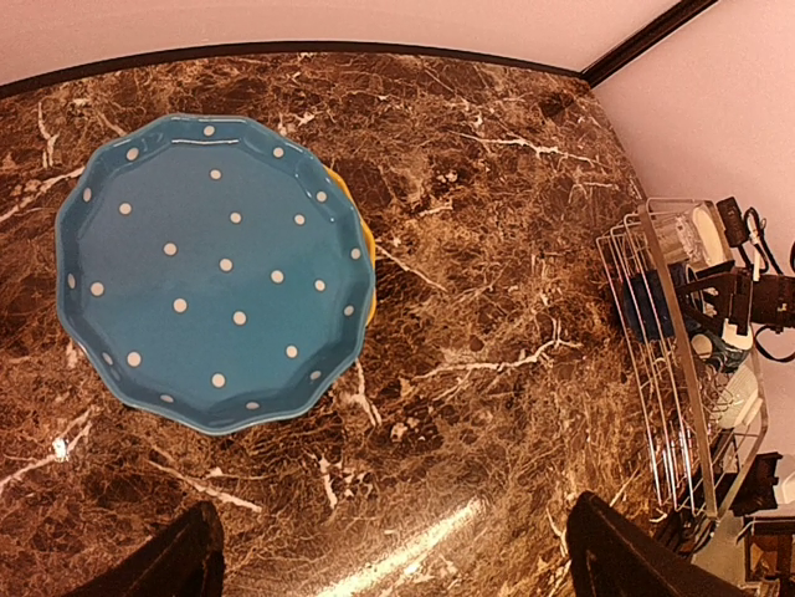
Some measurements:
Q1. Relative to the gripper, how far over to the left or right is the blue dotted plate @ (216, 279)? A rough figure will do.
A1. left 102 millimetres

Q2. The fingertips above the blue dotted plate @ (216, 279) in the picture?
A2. no

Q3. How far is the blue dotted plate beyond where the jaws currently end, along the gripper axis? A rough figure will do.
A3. 155 millimetres

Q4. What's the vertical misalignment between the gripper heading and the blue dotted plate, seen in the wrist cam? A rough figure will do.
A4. up 3 millimetres

